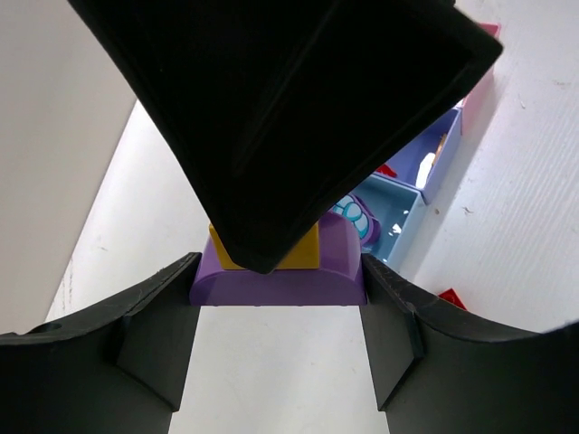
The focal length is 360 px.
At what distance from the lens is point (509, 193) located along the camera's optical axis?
32.2cm

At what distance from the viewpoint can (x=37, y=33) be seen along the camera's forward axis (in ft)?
1.392

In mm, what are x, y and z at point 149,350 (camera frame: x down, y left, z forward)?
(34, 38, 93)

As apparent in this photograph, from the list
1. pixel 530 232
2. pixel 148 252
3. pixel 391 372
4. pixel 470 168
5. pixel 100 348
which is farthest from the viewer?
pixel 148 252

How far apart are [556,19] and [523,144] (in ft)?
0.397

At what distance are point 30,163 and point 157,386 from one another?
1.662 feet

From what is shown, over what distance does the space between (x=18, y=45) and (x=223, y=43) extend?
50.2 centimetres

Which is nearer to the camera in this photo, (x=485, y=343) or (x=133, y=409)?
(x=485, y=343)

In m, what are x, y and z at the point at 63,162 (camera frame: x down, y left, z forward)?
(-0.087, 0.330, 0.507)

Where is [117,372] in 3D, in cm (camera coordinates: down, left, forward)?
(3.3, 3.8, 7.6)

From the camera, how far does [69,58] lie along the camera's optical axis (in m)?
0.461

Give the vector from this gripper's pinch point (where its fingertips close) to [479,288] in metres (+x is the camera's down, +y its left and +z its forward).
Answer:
(0.045, -0.177, 0.172)

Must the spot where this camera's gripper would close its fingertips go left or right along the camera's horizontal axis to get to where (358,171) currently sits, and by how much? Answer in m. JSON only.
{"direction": "right", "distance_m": 0.020}

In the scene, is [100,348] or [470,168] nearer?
[100,348]

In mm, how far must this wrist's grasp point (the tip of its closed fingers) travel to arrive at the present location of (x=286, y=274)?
34

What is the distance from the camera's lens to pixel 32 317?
56.2cm

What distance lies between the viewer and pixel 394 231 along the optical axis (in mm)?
358

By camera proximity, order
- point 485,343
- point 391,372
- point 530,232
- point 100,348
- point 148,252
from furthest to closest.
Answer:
point 148,252
point 530,232
point 391,372
point 100,348
point 485,343

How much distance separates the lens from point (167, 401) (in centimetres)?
10.5

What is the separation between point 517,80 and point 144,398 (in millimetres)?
394

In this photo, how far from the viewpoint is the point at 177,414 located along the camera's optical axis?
442 mm

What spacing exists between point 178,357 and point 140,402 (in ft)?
0.091

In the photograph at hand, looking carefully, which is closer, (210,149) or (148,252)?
(210,149)

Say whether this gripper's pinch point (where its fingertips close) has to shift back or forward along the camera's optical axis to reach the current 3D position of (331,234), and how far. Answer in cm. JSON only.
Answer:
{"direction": "back", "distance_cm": 2.0}

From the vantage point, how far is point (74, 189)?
1.757 ft

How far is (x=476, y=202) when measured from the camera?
33.3 centimetres

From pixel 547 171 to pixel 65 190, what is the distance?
60.6 cm
